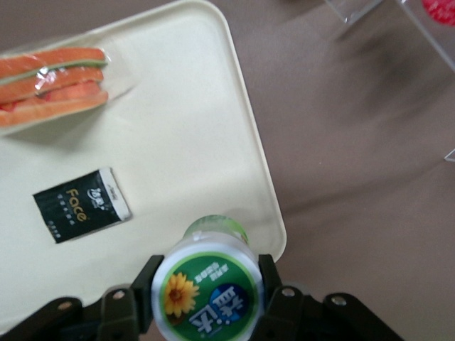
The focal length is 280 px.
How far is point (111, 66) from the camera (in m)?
0.263
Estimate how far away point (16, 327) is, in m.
0.089
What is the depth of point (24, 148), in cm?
27.8
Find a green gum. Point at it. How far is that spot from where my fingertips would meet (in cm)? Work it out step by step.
Where the fingertips would meet: at (213, 265), depth ≈ 15.5 cm
Green gum: at (206, 287), depth ≈ 12.6 cm
Ahead = object depth − fingertip depth = 12.6 − 15.5 = -2.9 cm
Right of the fingertips ≈ -0.1 cm
Down from the fingertips ≈ 0.1 cm
Distance = √(ahead² + right² + down²) = √((-2.9)² + (-0.1)² + 0.1²) = 2.9 cm
